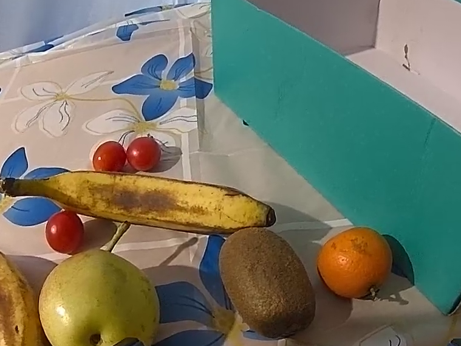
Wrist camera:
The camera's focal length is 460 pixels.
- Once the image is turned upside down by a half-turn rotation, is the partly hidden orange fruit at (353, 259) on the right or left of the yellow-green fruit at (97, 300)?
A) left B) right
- A)
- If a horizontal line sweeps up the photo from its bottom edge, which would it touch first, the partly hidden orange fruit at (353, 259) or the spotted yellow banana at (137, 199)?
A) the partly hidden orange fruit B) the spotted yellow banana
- A)
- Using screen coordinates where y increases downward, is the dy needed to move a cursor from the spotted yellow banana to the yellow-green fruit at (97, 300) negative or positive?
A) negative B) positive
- B)
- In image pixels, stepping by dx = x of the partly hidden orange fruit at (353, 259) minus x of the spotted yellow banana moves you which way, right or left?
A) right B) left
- A)
